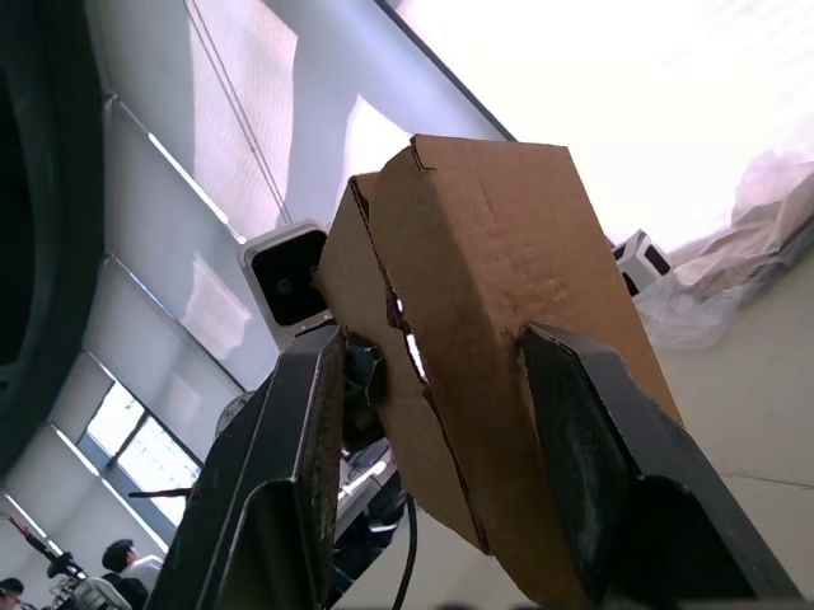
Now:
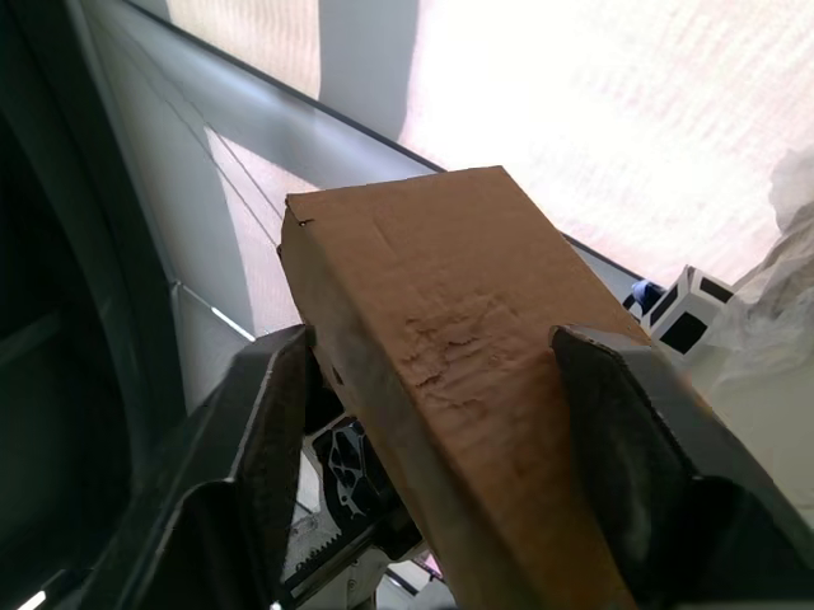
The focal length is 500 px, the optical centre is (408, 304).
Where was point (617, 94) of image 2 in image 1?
[635, 38]
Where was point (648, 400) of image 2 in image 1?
on the gripper
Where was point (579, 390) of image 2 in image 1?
on the gripper
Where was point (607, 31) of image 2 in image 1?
out of view
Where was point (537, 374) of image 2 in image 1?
moved
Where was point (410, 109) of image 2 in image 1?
out of view
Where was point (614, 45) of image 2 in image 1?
out of view
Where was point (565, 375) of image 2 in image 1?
on the gripper
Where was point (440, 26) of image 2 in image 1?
out of view
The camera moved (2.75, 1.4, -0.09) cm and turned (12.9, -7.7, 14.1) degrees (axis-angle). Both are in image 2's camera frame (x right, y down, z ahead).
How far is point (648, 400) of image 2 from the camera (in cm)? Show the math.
Match in image 1: it moves with the camera, so can't triangulate
Estimated depth ≈ 6.8 cm
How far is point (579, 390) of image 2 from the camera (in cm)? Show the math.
Match in image 1: it moves with the camera, so can't triangulate
Estimated depth ≈ 9.0 cm
